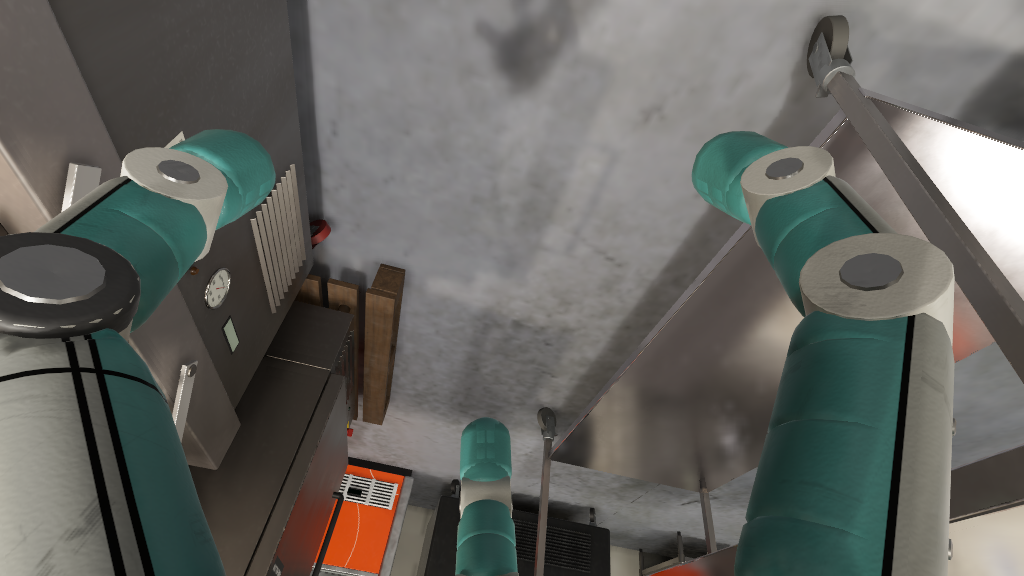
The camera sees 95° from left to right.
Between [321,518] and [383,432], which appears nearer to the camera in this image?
[321,518]

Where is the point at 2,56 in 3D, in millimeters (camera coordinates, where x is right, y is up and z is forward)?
(-454, 206, 424)

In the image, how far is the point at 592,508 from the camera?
11.086ft

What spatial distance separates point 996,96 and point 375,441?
9.921 ft

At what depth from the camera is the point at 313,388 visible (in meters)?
1.418

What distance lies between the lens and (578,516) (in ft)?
11.810

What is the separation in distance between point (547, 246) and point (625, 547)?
3594 mm

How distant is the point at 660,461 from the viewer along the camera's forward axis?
2071 millimetres

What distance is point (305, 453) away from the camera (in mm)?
1302

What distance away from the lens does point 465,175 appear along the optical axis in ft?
4.455

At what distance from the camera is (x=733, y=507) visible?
3077 mm

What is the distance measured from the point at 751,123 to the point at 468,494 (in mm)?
1243

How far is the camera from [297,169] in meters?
1.200

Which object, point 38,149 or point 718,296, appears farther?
point 718,296

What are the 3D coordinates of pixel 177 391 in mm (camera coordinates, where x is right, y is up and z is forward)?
(-593, -184, 844)

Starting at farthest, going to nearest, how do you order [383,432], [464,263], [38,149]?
[383,432], [464,263], [38,149]

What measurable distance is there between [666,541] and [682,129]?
12.069 ft

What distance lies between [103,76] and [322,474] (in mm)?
1273

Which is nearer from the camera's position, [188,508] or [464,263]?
[188,508]

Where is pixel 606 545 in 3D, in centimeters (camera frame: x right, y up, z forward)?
(63.8, -174.0, 321.5)

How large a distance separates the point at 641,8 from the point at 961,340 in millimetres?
1205

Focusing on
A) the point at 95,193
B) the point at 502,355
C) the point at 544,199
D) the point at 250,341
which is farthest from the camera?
the point at 502,355

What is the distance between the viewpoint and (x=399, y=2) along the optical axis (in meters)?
1.034
